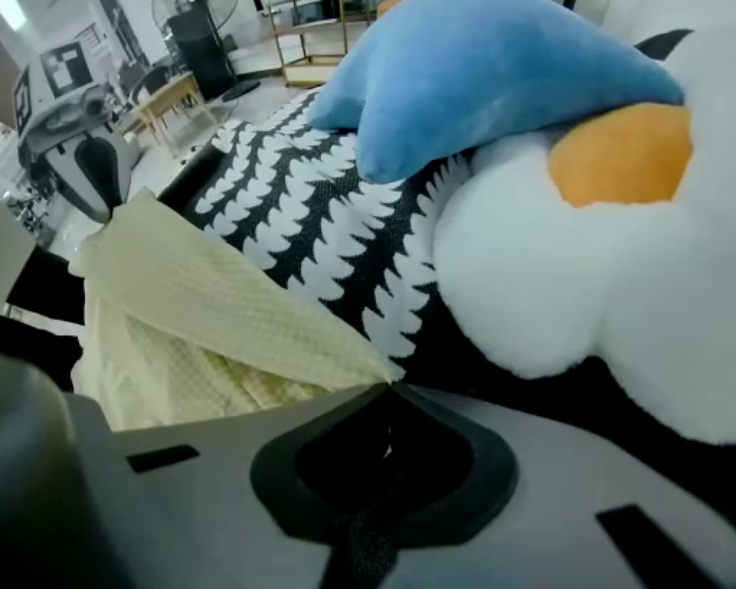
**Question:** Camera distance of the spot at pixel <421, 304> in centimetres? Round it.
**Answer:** 14 centimetres

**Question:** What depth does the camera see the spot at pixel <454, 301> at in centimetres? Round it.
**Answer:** 13 centimetres

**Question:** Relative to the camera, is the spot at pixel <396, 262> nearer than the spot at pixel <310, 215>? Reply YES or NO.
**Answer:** YES

